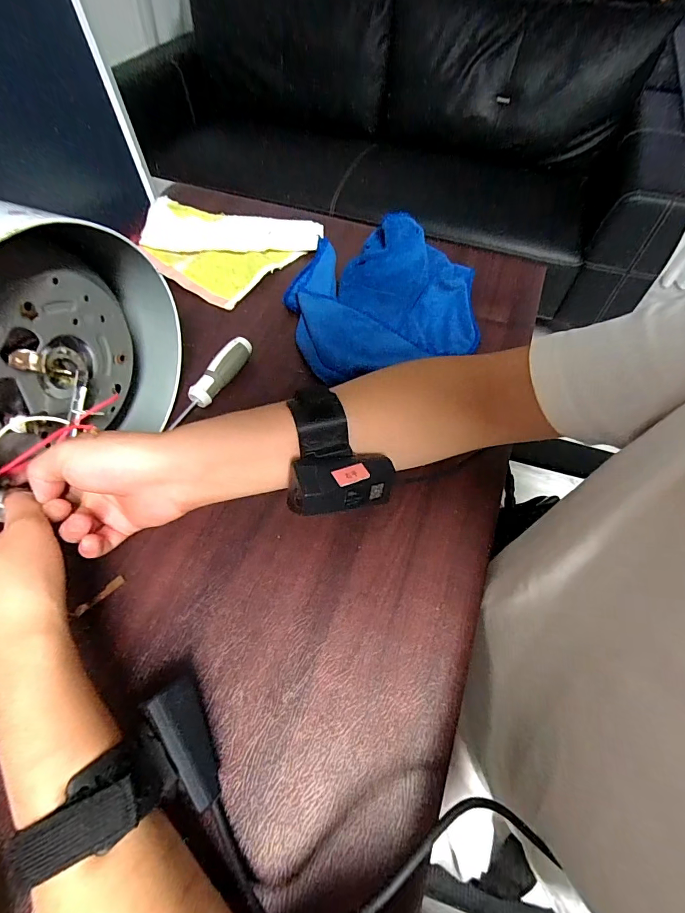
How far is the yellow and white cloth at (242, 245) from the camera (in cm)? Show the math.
Opposite edges: (145, 220), (316, 249)
Real span ≈ 22.8 cm
Span in the image = sqrt((316 - 145)^2 + (249 - 220)^2) = 173 px
Focal length ≈ 400 px
Depth = focal length * real span / span in the image = 400 * 22.8 / 173 = 52.7 cm
